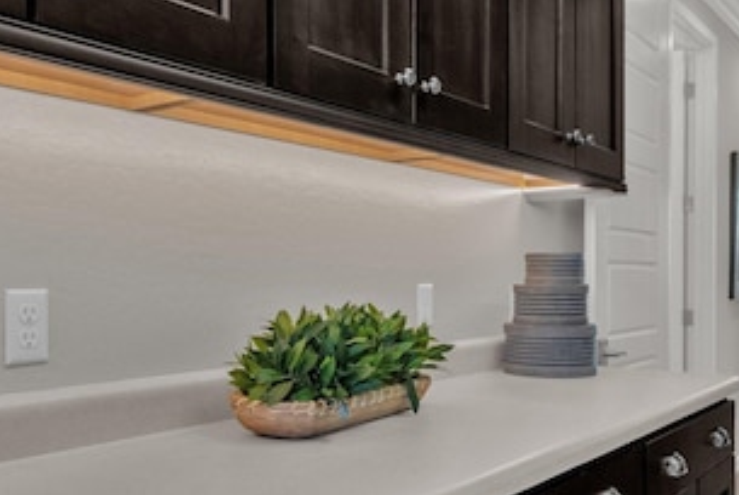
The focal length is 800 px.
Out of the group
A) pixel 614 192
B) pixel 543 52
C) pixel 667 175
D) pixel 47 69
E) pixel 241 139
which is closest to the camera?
pixel 47 69

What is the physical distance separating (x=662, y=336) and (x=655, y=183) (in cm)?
55

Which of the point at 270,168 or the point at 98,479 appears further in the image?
the point at 270,168

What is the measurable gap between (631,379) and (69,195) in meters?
1.46

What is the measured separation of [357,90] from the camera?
4.29 ft

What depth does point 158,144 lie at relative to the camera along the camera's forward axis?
1.37 meters

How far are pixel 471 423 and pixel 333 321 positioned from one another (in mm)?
311

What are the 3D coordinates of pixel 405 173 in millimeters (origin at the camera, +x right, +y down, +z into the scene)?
(87, -178, 1944)

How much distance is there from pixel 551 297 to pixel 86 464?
134 centimetres

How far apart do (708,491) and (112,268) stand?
149cm

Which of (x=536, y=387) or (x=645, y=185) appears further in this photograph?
(x=645, y=185)

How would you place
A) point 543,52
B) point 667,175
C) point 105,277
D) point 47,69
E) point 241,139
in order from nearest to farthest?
point 47,69 → point 105,277 → point 241,139 → point 543,52 → point 667,175

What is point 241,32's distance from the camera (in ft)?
3.63

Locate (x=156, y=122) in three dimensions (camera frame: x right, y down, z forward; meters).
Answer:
(-0.36, -0.21, 1.36)

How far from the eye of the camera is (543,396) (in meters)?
1.77

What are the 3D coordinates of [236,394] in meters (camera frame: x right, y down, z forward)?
(-0.22, 0.25, 1.34)

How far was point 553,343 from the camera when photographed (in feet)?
6.87

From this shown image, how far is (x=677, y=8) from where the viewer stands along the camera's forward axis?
3782 millimetres

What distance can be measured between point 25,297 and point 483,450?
2.34 feet

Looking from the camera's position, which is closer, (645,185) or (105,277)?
(105,277)

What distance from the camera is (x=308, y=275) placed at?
65.8 inches

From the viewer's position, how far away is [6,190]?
1.15 m

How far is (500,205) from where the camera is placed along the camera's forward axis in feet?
7.63
